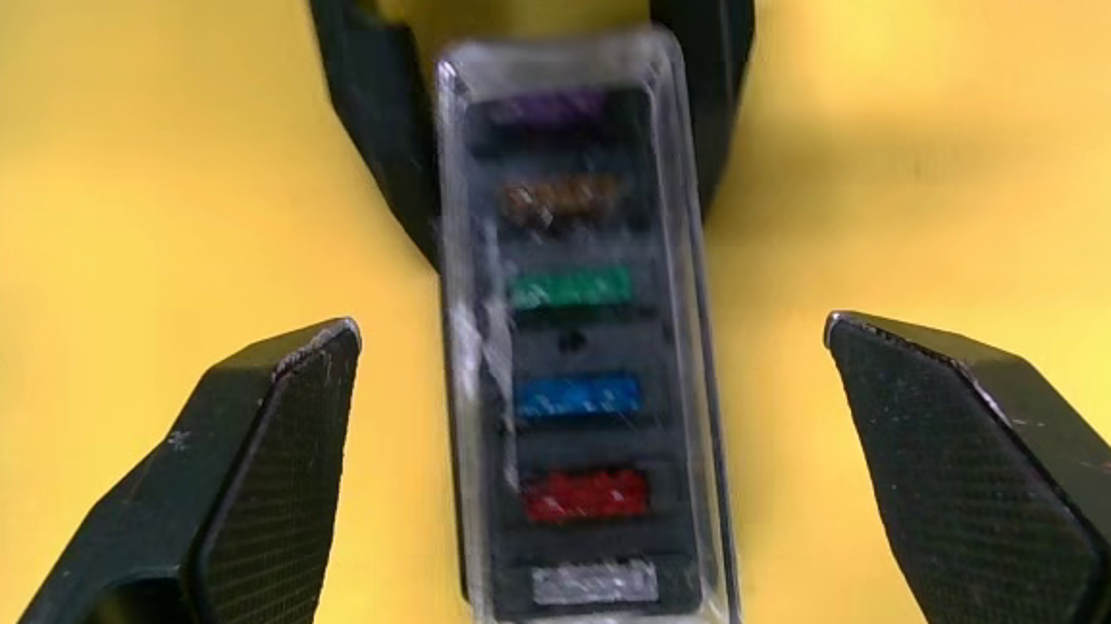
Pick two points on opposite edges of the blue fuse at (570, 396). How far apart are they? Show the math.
Physical span ≈ 2.0 cm
Edges: (516, 400), (640, 393)
Span in the image = sqrt((640 - 516)^2 + (400 - 393)^2) = 124 px
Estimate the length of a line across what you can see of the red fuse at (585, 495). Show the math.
Physical span ≈ 2.0 cm
Edges: (523, 499), (648, 493)
Span in the image = sqrt((648 - 523)^2 + (499 - 493)^2) = 125 px
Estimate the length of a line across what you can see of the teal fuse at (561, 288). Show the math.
Physical span ≈ 2.0 cm
Edges: (510, 292), (633, 284)
Span in the image = sqrt((633 - 510)^2 + (292 - 284)^2) = 123 px
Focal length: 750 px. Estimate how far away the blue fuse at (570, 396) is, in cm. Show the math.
Depth = focal length * physical span / span in the image = 750 * 2.0 / 124 = 12.1 cm
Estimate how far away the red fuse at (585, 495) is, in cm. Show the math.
Depth = focal length * physical span / span in the image = 750 * 2.0 / 125 = 12.0 cm
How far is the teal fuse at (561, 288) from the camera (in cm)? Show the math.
Depth = focal length * physical span / span in the image = 750 * 2.0 / 123 = 12.2 cm
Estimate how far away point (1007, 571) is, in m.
0.07
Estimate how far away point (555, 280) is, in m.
0.12
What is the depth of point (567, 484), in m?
0.12
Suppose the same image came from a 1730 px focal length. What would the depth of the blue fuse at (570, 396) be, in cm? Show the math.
Depth = focal length * physical span / span in the image = 1730 * 2.0 / 124 = 27.9 cm
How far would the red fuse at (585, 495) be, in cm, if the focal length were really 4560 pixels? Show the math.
Depth = focal length * physical span / span in the image = 4560 * 2.0 / 125 = 73.0 cm
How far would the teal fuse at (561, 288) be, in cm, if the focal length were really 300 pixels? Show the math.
Depth = focal length * physical span / span in the image = 300 * 2.0 / 123 = 4.9 cm
